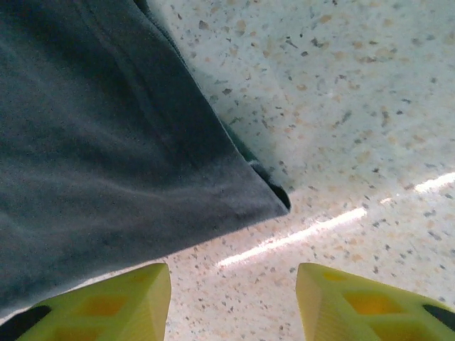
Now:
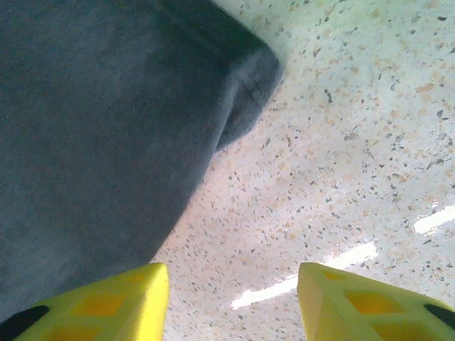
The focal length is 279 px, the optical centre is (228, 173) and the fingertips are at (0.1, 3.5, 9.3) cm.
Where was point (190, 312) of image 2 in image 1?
[195, 330]
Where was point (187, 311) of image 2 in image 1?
[190, 328]
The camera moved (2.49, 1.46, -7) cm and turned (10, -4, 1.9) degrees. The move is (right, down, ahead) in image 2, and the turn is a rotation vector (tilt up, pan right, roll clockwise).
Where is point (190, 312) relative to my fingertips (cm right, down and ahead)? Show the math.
Match in image 1: (195, 330)
Lens distortion: small
Corrected for the turn = (195, 330) rotated by (-10, 4, -1.9) degrees = (218, 402)
Shift in y = 402 − 312 = 90 px
Pixels from centre = 402 − 173 = 229 px
Depth = (focal length × move down − pixels from centre × move ahead) ÷ shift = (279 × 1.46 − 229 × (-7)) ÷ 90 = (407.34 − (-1603)) ÷ 90 = 2010.34 ÷ 90 = 22.3 cm
Right of the camera = (x − centre x) × depth ÷ focal length = (190 − 228) × 22.3 ÷ 279 = -3.0 cm
Down from the camera = (y − centre y) × depth ÷ focal length = (312 − 173) × 22.3 ÷ 279 = 11.1 cm
Offset = (right, down, depth) − fingertips = (-3.0, 11.1, 22.3) − (0.1, 3.5, 9.3) = (-3.1, 7.6, 13.0) cm
Between the fingers? no
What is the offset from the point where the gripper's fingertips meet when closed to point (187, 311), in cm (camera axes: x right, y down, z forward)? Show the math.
Match in image 1: (190, 328)
Lens distortion: small
Corrected for the turn = (190, 328) rotated by (-10, 4, -1.9) degrees = (213, 399)
Shift in y = 399 − 311 = 88 px
Pixels from centre = 399 − 173 = 226 px
Depth = (focal length × move down − pixels from centre × move ahead) ÷ shift = (279 × 1.46 − 226 × (-7)) ÷ 88 = (407.34 − (-1582)) ÷ 88 = 1989.34 ÷ 88 = 22.6 cm
Right of the camera = (x − centre x) × depth ÷ focal length = (187 − 228) × 22.6 ÷ 279 = -3.3 cm
Down from the camera = (y − centre y) × depth ÷ focal length = (311 − 173) × 22.6 ÷ 279 = 11.2 cm
Offset = (right, down, depth) − fingertips = (-3.3, 11.2, 22.6) − (0.1, 3.5, 9.3) = (-3.4, 7.7, 13.3) cm
Between the fingers? no
